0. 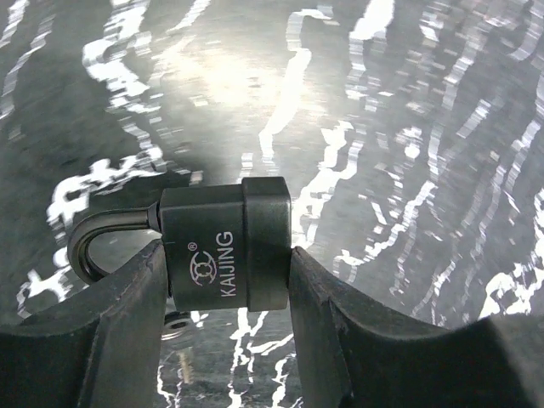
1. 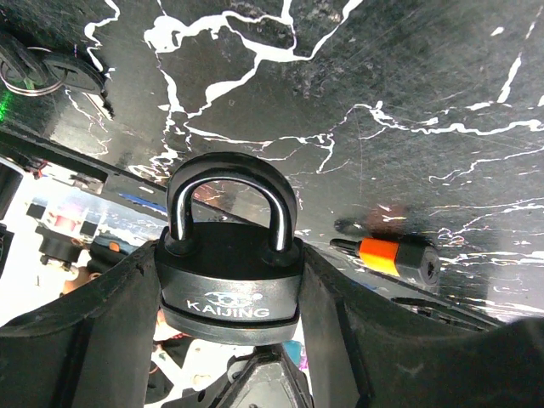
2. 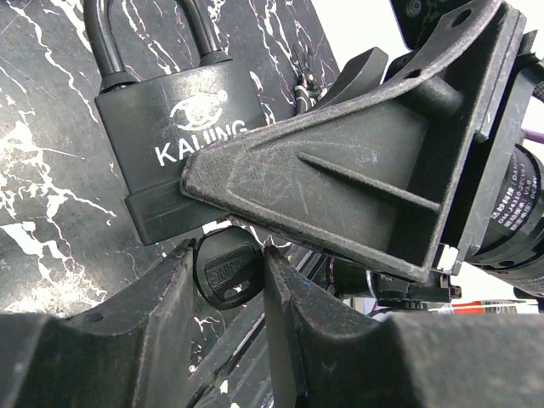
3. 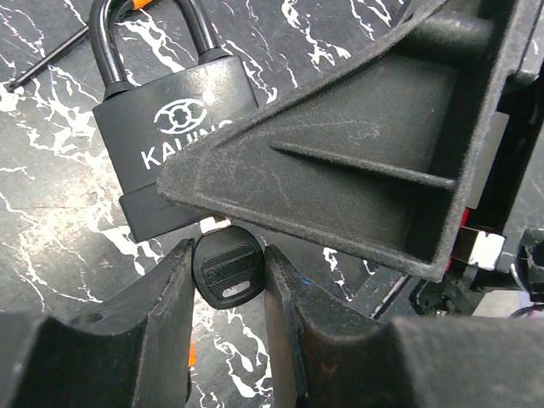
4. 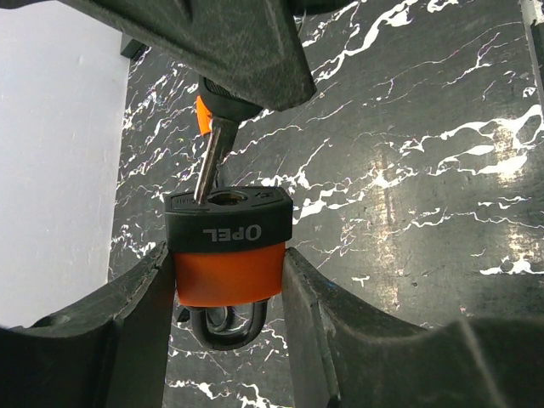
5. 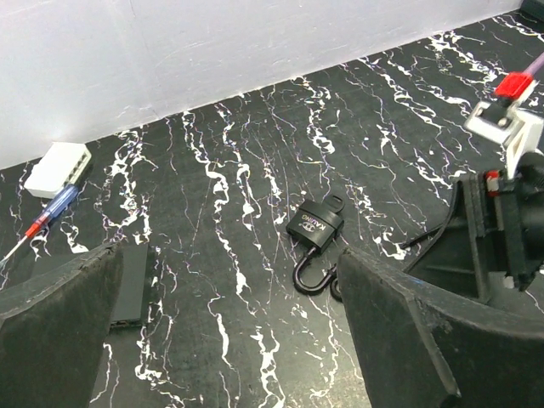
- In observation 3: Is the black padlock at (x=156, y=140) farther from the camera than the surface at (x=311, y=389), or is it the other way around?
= black padlock at (x=156, y=140)
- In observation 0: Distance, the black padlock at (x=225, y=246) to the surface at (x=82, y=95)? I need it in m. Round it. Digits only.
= 0.11
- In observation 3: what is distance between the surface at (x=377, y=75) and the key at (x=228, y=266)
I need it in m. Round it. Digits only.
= 0.07
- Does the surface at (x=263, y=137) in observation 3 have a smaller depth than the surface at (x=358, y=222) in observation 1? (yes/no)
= Yes.
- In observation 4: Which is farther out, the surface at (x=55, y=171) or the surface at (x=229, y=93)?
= surface at (x=55, y=171)
